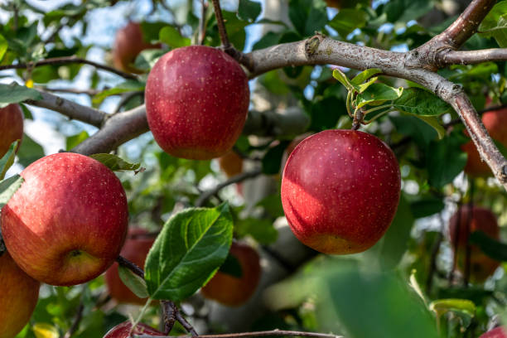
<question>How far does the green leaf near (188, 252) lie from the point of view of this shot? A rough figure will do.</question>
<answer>47 centimeters.</answer>
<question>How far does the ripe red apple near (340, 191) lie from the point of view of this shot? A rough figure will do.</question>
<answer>49 centimeters.</answer>
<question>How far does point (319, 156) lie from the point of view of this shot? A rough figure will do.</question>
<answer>50 centimeters.</answer>
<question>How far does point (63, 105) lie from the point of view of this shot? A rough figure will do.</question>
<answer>62 centimeters.</answer>
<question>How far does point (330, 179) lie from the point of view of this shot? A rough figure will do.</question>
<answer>49 centimeters.</answer>
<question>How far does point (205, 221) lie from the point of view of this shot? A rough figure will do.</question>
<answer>46 centimeters.</answer>
